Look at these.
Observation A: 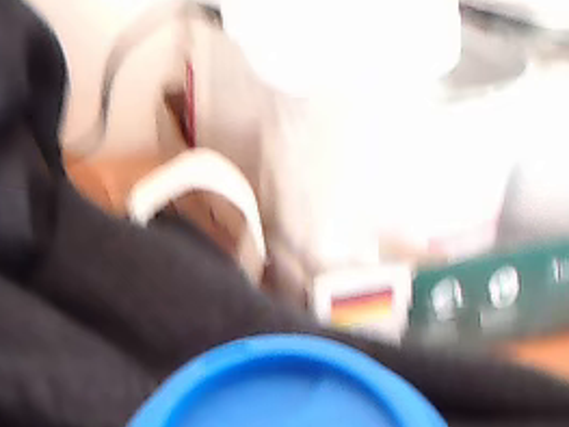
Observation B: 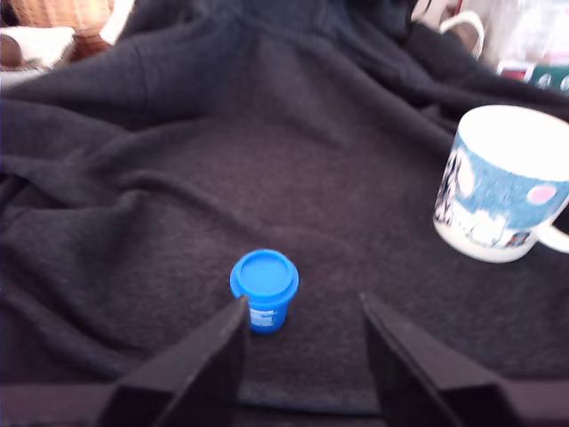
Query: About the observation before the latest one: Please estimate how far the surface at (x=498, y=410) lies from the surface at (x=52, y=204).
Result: The distance of the surface at (x=498, y=410) from the surface at (x=52, y=204) is about 15.2 cm.
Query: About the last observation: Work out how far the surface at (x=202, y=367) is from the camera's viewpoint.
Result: The range from the camera to the surface at (x=202, y=367) is 8.9 cm.
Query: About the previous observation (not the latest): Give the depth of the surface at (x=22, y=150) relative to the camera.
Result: Relative to the camera, the surface at (x=22, y=150) sits at a depth of 31.4 cm.
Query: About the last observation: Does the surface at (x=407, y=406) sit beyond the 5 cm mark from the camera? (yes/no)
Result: yes
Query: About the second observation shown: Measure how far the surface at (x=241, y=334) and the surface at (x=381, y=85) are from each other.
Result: From the surface at (x=241, y=334) to the surface at (x=381, y=85) it is 34.3 cm.
